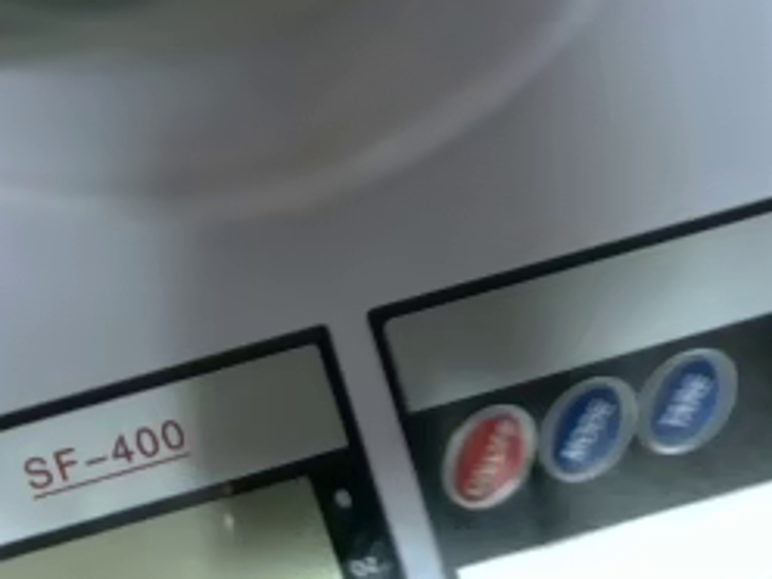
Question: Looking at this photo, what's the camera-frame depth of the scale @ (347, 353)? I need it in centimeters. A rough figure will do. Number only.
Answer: 14

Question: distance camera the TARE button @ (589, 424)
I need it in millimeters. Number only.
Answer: 142

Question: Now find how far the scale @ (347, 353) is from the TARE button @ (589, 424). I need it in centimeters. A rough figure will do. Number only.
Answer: 3

